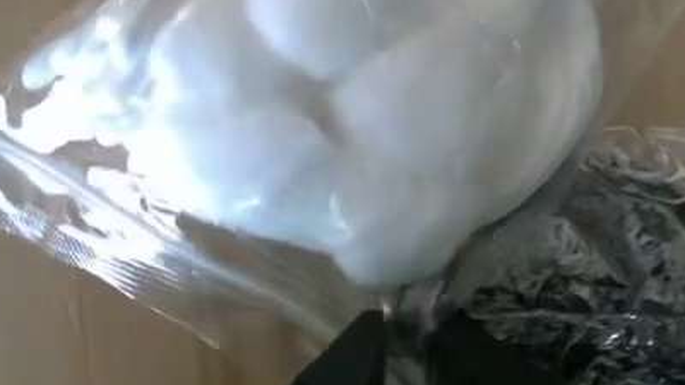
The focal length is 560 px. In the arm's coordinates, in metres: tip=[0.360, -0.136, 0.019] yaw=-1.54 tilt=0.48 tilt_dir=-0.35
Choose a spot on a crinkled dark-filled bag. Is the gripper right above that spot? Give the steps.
Crinkled dark-filled bag: at (649, 308)
Spot straight below the gripper: (410, 347)
Error right in the image: about 0.047 m
Error up in the image: about 0.008 m
Image right, in the arm's axes = (cos(yaw), sin(yaw)) = (cos(-1.54), sin(-1.54)) = (0.031, -1.000)
Image up, in the arm's axes = (-sin(yaw), cos(yaw)) = (1.000, 0.031)
Move = error right * image right + error up * image up = 0.047 * (0.031, -1.000) + 0.008 * (1.000, 0.031) = (0.009, -0.047) m
New position = tip + move = (0.360, -0.136) + (0.009, -0.047) = (0.369, -0.183) m
Length of the move = sqrt(0.009^2 + (-0.047)^2) = 0.048 m
Lined up (within 0.02 m)? 0.048 >= 0.02, so no
